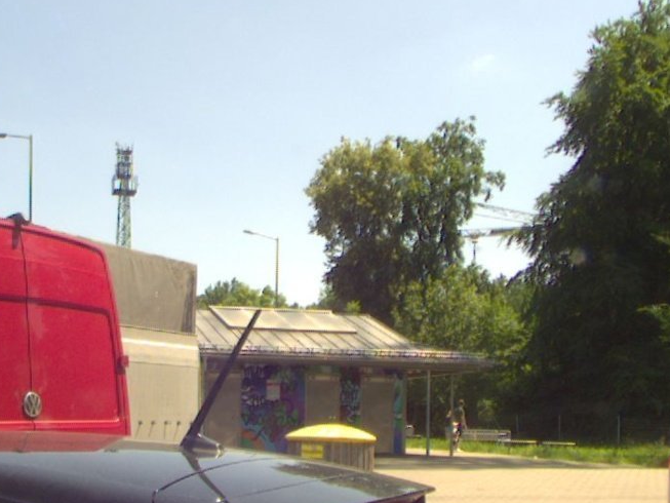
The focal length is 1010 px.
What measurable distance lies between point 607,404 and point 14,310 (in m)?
52.9

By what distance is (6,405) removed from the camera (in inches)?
203

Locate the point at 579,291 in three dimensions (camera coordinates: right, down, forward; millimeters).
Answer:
(11956, 2057, 52592)

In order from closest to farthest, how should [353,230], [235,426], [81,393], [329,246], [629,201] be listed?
[81,393] → [235,426] → [629,201] → [353,230] → [329,246]

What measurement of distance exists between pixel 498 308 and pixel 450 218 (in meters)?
6.56

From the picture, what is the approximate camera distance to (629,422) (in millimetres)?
52436

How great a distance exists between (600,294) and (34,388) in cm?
4794

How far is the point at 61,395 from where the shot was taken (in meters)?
5.52

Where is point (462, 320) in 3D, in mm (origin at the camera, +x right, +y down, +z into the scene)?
(5950, 3279, 49458)

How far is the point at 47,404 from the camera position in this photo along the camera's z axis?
5.40 metres

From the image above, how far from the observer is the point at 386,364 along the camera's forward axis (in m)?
29.1

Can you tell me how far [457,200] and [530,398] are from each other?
43.7ft

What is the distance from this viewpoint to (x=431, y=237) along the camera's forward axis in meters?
64.8

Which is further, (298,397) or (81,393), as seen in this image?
(298,397)

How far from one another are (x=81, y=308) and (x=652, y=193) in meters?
50.6

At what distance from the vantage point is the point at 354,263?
66.8 meters

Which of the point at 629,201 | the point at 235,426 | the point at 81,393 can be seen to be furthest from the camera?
the point at 629,201

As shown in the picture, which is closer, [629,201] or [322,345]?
[322,345]

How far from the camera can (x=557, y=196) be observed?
55.3 metres

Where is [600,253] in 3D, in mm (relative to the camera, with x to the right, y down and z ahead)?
(13335, 260, 54363)

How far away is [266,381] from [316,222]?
37.7 metres

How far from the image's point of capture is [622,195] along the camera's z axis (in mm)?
53394

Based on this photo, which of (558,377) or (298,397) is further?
(558,377)
